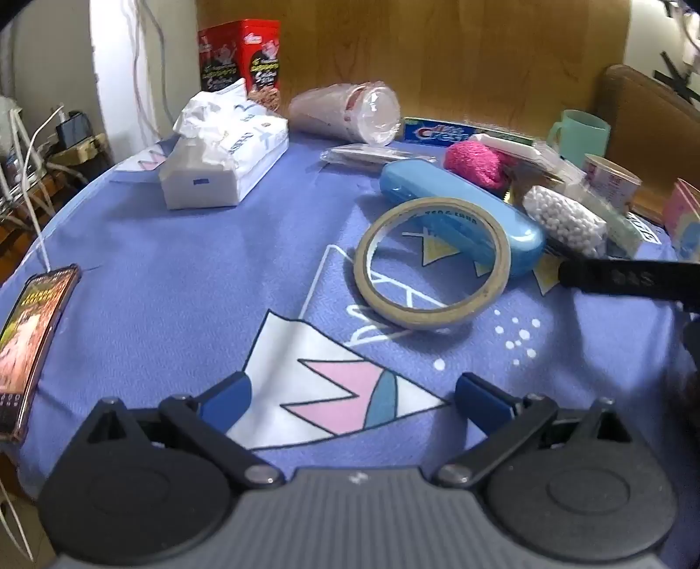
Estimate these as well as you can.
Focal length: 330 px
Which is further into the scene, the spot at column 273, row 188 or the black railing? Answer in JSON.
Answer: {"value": null}
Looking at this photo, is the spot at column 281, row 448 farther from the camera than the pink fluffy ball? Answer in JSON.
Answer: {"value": false}
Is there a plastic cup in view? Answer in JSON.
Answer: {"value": true}
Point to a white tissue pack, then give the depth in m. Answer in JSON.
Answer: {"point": [223, 153], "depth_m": 0.236}
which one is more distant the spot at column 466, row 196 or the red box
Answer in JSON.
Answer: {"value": "red box"}
